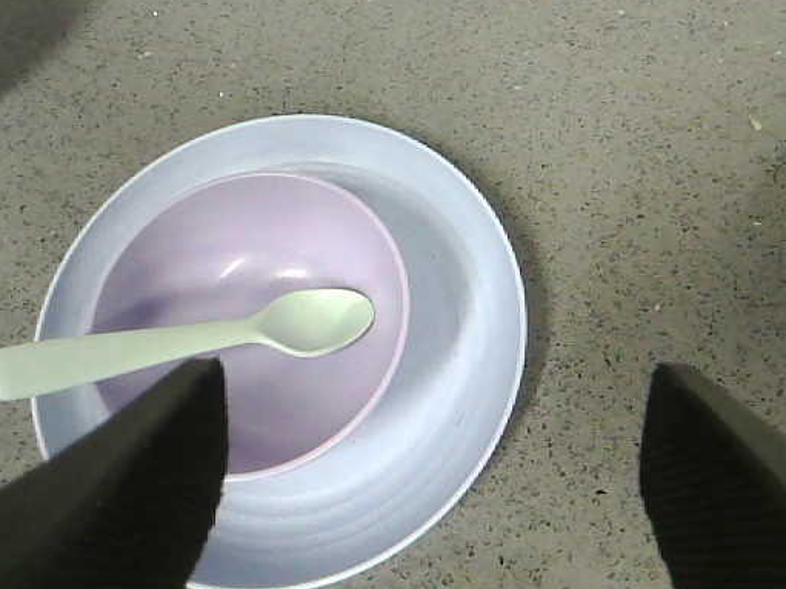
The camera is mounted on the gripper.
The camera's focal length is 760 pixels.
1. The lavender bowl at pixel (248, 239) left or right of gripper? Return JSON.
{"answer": "left"}
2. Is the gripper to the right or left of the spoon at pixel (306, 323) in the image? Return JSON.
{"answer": "right"}
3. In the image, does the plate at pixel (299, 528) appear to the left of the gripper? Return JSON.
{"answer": true}
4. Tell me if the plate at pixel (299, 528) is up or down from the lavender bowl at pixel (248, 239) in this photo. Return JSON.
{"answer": "down"}
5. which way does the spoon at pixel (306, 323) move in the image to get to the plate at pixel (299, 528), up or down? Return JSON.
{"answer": "down"}
